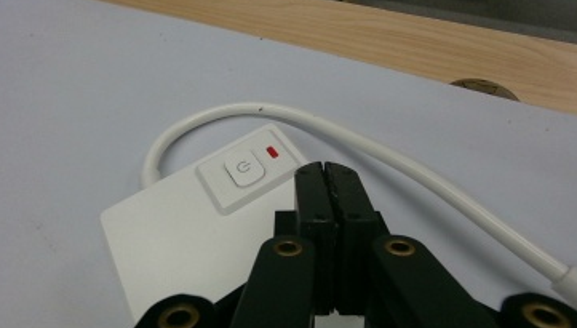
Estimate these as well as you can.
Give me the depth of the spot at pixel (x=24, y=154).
The z-distance from the camera to the spot at pixel (x=24, y=154) is 0.200 m.
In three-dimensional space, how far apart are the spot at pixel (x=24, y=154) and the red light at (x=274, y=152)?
Measured point to point, the spot at pixel (x=24, y=154) and the red light at (x=274, y=152) are 0.154 m apart.
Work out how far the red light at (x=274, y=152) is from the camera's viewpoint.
In this image, the depth of the red light at (x=274, y=152) is roughly 0.148 m.
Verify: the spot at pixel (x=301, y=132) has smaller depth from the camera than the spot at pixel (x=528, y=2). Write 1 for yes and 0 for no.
1
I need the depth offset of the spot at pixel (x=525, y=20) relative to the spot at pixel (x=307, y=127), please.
The extra depth of the spot at pixel (x=525, y=20) over the spot at pixel (x=307, y=127) is 1.071 m.
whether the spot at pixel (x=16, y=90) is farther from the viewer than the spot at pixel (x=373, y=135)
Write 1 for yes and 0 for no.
1
